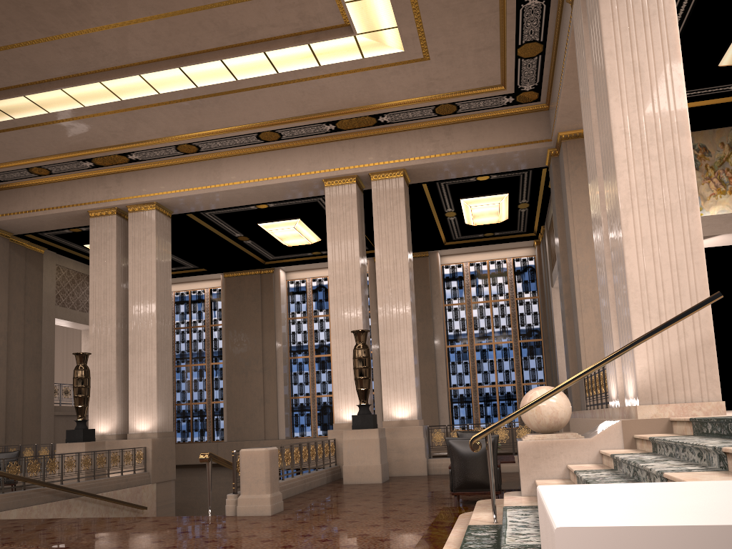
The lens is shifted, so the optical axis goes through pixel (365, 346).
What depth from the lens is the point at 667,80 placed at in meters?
6.06

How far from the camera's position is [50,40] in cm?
1018

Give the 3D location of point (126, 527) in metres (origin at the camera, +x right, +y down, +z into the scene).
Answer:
(-2.73, 2.07, 7.19)

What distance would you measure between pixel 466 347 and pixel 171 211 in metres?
9.76

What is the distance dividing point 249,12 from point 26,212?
8.53 meters

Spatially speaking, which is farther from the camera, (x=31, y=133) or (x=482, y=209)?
(x=482, y=209)

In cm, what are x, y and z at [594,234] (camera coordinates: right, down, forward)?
(278, -137, 766)

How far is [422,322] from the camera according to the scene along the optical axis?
19674 mm

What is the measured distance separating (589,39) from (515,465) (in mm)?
7513

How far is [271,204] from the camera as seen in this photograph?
15491 millimetres

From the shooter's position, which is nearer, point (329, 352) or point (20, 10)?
point (20, 10)

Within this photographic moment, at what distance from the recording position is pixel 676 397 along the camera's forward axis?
226 inches

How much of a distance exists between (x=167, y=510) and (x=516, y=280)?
1226 cm

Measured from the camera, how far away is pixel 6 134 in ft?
42.5

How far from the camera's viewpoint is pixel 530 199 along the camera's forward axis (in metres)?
16.0

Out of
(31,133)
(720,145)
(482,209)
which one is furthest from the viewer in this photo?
(482,209)

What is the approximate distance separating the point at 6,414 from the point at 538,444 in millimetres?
14531

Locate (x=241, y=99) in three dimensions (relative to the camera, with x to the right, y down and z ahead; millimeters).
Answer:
(-2380, -4729, 12019)

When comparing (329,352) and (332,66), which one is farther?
(329,352)

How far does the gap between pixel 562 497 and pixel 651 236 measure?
4947 millimetres

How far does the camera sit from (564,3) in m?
9.29

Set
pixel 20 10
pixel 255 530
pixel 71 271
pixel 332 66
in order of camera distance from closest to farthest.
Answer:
pixel 255 530 < pixel 20 10 < pixel 332 66 < pixel 71 271

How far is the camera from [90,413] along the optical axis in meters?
14.3
